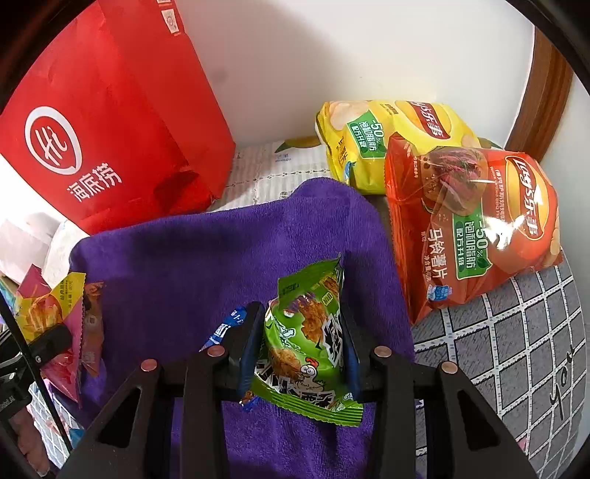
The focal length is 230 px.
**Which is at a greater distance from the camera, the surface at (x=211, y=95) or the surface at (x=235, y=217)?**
the surface at (x=211, y=95)

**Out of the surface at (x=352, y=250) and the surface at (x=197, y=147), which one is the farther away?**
I'd go with the surface at (x=197, y=147).

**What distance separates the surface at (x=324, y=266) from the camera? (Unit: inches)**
The camera is 4 in from the surface at (x=324, y=266).

